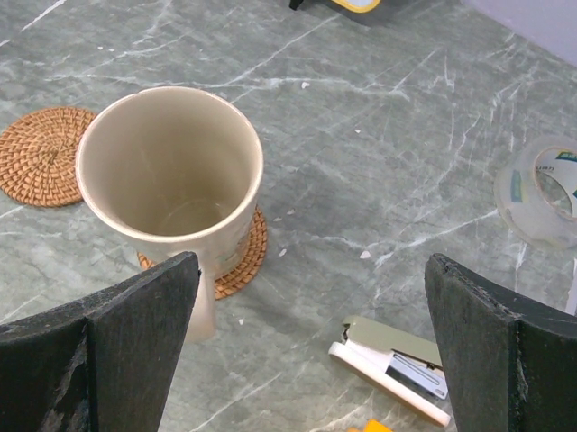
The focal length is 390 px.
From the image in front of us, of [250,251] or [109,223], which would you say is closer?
[109,223]

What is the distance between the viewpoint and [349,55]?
442 mm

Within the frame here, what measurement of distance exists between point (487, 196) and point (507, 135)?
8.9 cm

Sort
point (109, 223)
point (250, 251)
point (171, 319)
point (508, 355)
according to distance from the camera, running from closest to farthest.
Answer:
point (508, 355) < point (171, 319) < point (109, 223) < point (250, 251)

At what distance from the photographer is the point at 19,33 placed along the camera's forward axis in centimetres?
40.7

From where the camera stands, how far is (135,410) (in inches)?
4.20

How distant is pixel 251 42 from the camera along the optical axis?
1.421ft

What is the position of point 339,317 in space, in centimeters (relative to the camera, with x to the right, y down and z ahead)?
(4.4, 8.6, 33.1)

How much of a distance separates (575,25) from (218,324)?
1.764 ft

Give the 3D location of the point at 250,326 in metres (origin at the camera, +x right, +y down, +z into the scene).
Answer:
(-0.030, 0.090, 0.322)

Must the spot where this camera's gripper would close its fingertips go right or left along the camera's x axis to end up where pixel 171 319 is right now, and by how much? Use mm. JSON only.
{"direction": "left", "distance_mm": 46}

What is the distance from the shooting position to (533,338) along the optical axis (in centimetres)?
6.8

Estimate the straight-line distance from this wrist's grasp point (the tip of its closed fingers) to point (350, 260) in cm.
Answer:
20.9

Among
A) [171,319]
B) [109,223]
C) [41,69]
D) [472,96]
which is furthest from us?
[472,96]

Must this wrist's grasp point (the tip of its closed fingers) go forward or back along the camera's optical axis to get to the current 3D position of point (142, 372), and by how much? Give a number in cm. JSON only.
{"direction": "back", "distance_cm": 3.8}

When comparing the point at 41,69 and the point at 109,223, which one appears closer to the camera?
the point at 109,223

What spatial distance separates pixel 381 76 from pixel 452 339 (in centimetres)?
38.2

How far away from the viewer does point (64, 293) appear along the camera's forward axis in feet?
1.05

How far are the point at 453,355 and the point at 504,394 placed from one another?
34 mm

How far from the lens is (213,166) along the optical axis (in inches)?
11.33

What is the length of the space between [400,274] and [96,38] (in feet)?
1.26

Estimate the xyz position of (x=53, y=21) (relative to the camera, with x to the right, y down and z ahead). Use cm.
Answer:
(-23.7, -19.8, 41.7)

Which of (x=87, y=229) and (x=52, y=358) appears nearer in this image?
(x=52, y=358)

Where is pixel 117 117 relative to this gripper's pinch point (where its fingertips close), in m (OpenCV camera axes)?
(-0.101, -0.071, 0.071)

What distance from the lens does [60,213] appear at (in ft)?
1.13

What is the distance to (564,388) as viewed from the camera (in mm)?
58

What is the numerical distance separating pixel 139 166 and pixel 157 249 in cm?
7.7
